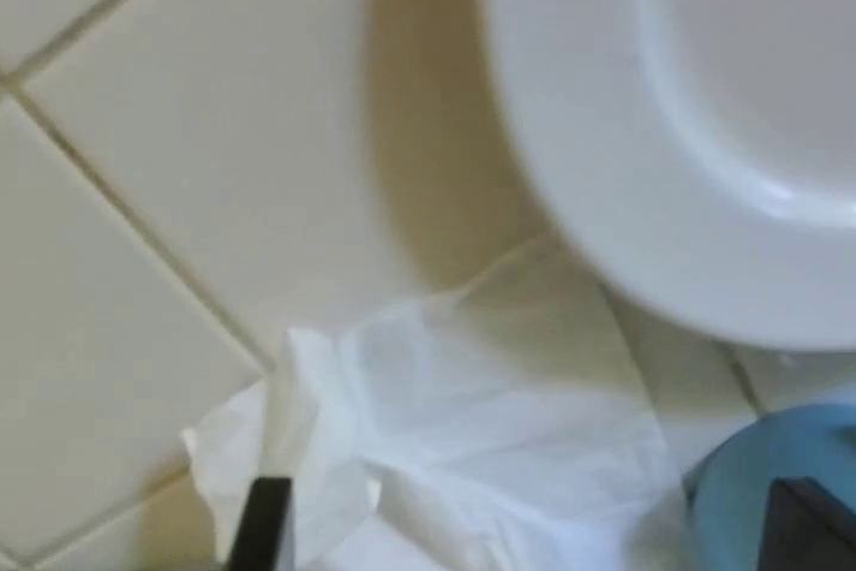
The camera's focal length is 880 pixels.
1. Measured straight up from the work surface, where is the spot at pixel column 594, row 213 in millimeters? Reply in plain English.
The spot at pixel column 594, row 213 is 19 mm above the work surface.
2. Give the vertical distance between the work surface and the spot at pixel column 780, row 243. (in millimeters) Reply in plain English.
Relative to the work surface, the height of the spot at pixel column 780, row 243 is 15 mm.
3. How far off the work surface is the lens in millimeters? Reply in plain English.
The camera is 210 mm above the work surface.
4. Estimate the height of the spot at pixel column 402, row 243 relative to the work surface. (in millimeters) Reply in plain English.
Relative to the work surface, the height of the spot at pixel column 402, row 243 is 0 mm.
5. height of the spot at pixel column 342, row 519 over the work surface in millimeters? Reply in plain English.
Measured up from the work surface, the spot at pixel column 342, row 519 is at 28 mm.
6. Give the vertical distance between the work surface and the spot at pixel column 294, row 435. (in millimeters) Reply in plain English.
Relative to the work surface, the height of the spot at pixel column 294, row 435 is 17 mm.
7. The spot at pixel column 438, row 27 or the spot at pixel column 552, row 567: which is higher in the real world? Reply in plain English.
The one that's higher is the spot at pixel column 552, row 567.
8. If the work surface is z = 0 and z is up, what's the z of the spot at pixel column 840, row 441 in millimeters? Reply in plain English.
Relative to the work surface, the height of the spot at pixel column 840, row 441 is 26 mm.
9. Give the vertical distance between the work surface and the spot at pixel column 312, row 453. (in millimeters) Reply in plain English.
The spot at pixel column 312, row 453 is 22 mm above the work surface.
